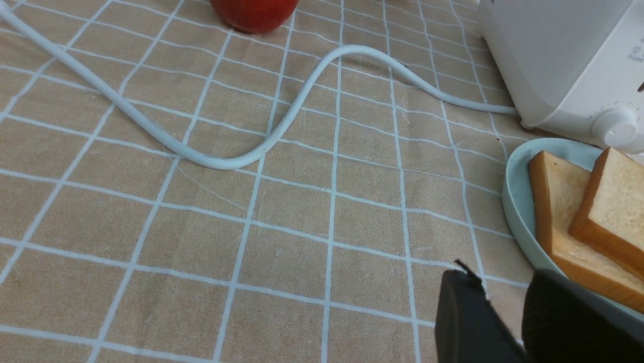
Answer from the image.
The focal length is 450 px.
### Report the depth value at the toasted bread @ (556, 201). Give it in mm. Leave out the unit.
304

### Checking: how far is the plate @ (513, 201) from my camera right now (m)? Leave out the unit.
0.305

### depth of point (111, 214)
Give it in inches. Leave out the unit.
8.7

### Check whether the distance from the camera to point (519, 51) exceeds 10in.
yes

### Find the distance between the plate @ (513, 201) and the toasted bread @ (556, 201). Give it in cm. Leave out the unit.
2.8

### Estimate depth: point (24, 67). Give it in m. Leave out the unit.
0.265

